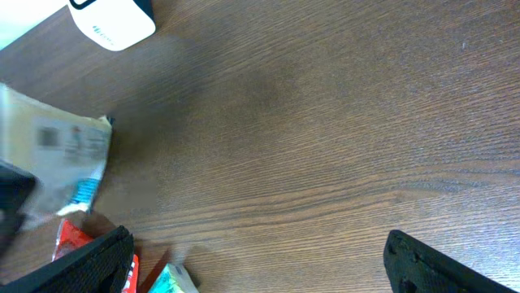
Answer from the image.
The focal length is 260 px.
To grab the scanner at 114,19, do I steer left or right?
left
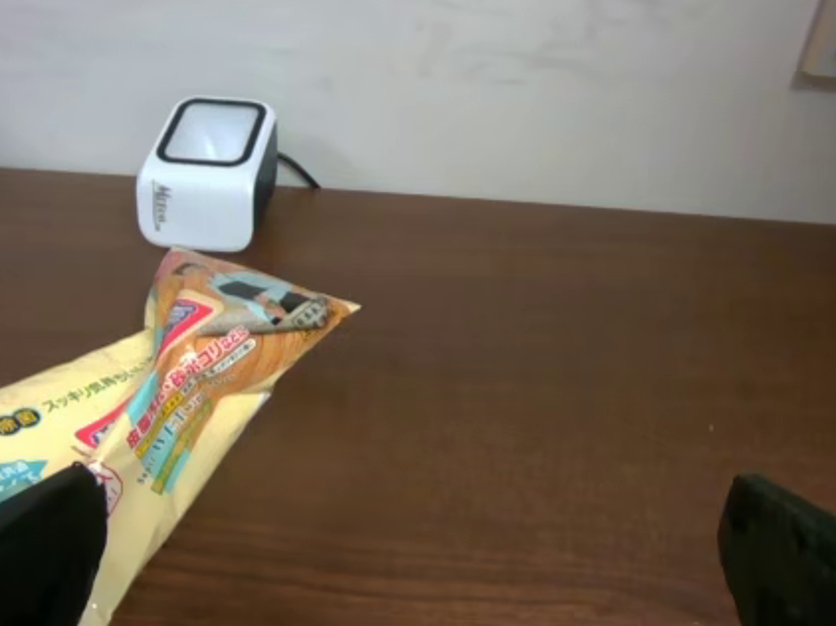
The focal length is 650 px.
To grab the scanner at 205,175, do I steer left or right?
left
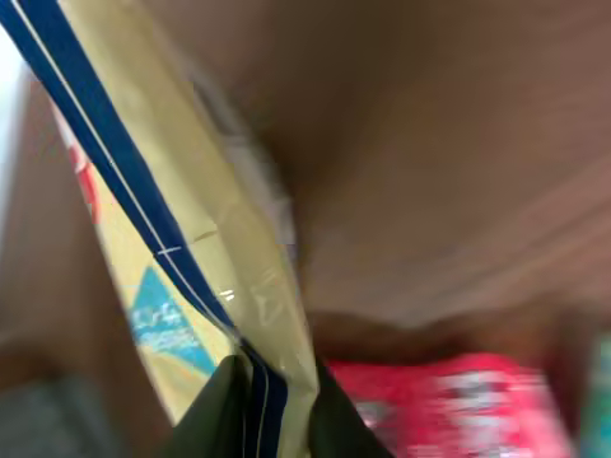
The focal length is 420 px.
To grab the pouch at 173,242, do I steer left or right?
left
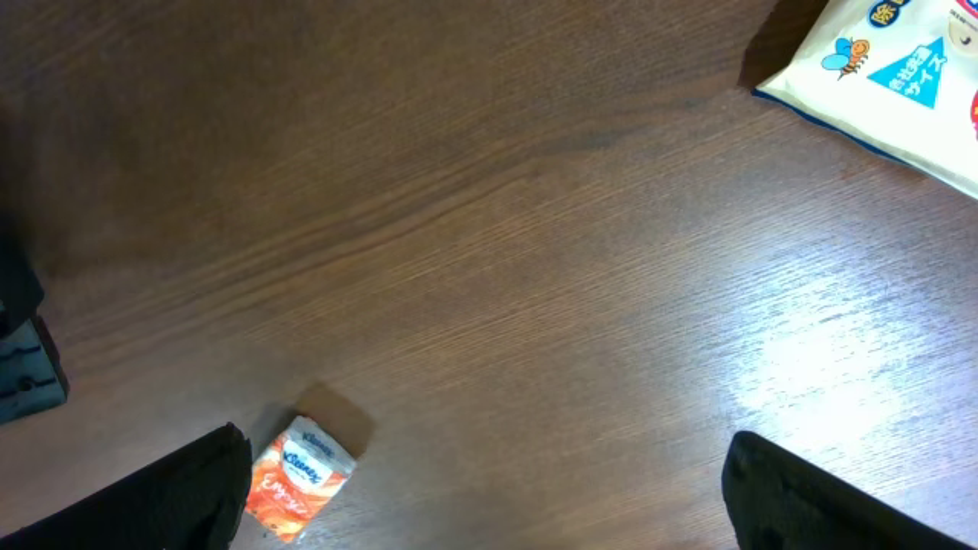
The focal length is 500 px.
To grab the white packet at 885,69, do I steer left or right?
right
